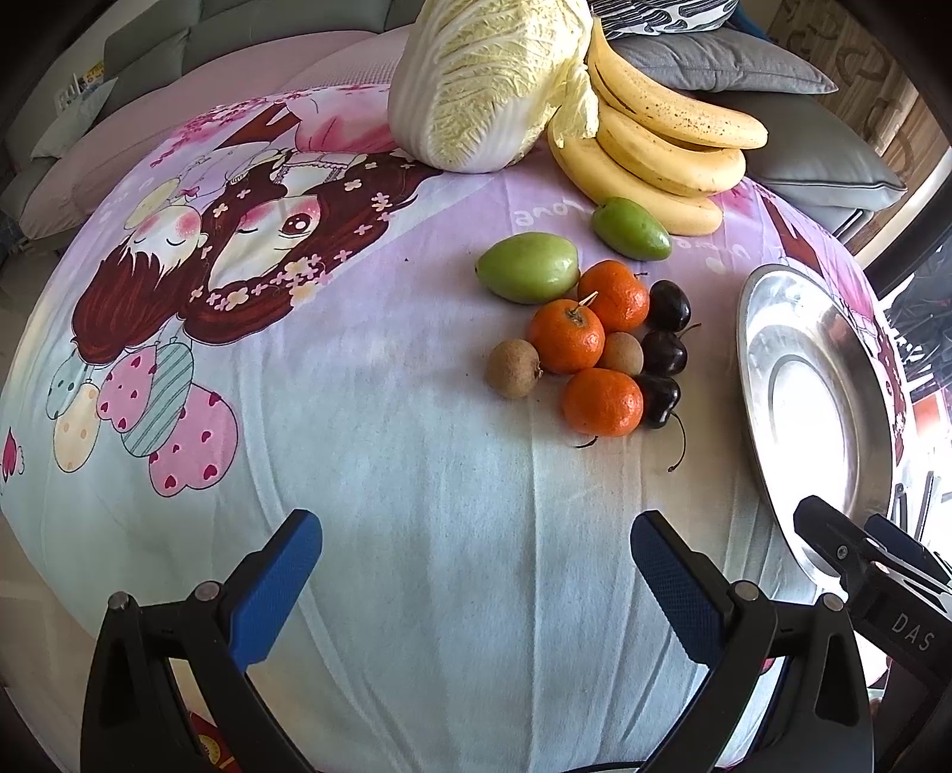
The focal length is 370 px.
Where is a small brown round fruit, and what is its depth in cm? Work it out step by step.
Pixel: (513, 371)
Edges: (495, 391), (532, 345)
Size in the image = sqrt((532 - 495)**2 + (391 - 345)**2) = 59 px
Real size ~ 2.6 cm
Distance from the camera = focal length * real size / size in the image = 370 * 2.6 / 59 = 16.3 cm
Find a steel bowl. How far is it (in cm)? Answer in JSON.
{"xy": [785, 366], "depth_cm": 20.0}
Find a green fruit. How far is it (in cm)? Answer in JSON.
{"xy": [534, 267], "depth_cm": 16.9}
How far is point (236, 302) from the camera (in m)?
0.183
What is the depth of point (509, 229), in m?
0.209
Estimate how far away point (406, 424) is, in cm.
16.5
